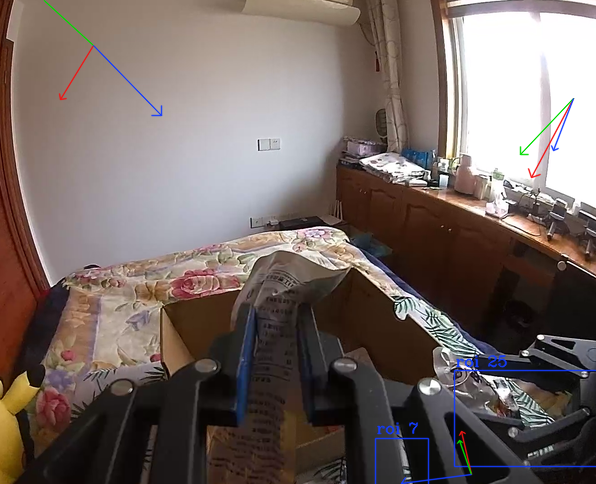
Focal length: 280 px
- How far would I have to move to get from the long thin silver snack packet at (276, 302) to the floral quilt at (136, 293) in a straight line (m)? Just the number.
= 1.058
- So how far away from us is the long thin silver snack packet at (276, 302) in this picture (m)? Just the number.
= 0.111
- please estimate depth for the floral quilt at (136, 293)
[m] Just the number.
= 0.946
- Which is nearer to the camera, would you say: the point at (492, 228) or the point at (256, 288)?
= point at (256, 288)
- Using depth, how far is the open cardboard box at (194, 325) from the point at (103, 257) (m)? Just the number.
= 1.901
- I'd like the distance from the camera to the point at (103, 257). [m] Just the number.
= 1.734
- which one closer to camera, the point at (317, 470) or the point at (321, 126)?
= point at (317, 470)
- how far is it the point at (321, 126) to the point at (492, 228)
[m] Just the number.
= 1.500
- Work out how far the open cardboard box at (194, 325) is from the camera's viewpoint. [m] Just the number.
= 0.368
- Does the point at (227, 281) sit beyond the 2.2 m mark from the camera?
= no
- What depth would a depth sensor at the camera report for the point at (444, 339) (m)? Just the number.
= 0.446
